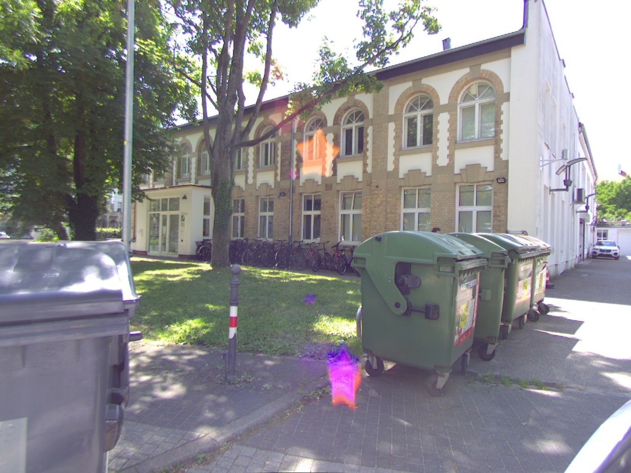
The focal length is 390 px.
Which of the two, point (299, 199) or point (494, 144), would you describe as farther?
point (299, 199)

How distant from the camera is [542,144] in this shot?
12.8 meters

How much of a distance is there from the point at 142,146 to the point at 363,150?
8776 millimetres

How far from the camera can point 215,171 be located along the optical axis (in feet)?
45.1

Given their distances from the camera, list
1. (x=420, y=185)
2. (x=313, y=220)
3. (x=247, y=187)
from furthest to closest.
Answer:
(x=247, y=187) → (x=313, y=220) → (x=420, y=185)

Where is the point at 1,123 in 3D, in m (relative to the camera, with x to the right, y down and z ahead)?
(-10.88, -3.77, 13.09)

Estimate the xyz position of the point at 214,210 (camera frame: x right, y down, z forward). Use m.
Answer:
(-3.34, -0.82, 12.83)

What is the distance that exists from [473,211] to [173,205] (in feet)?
58.3

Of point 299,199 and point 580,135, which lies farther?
point 580,135

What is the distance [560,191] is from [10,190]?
20437 millimetres

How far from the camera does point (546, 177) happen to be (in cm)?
1356

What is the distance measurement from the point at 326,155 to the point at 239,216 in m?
6.42

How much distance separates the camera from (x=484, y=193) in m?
14.1

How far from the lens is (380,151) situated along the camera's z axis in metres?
15.6

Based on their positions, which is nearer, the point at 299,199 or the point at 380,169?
the point at 380,169

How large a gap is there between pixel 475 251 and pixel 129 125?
4.47 meters

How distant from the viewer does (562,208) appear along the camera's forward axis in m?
16.5

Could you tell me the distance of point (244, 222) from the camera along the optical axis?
20.4m

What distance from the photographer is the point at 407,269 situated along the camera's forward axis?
143 inches

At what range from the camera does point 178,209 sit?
20.6 metres

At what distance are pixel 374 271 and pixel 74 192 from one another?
12723mm

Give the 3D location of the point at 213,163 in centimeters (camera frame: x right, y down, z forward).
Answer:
(-363, -249, 1376)

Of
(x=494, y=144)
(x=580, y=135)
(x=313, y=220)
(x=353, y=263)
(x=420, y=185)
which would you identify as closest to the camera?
(x=353, y=263)
